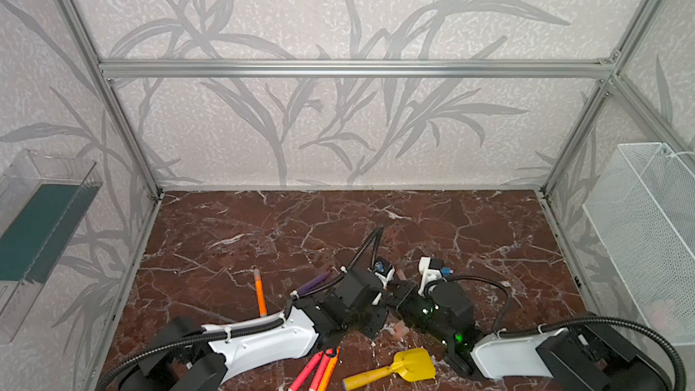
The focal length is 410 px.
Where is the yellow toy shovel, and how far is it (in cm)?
(414, 364), 89.0 cm
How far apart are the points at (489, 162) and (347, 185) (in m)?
0.426
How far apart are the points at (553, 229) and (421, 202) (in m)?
0.372
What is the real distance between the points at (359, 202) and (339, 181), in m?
0.102
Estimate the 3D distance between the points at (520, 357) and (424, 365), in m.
0.331
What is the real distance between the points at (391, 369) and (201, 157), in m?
0.780
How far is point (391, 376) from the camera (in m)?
0.876
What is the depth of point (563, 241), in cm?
116.1
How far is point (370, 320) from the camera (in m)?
0.783
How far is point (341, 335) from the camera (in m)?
0.664
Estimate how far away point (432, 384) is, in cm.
87.6
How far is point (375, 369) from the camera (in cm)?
87.9
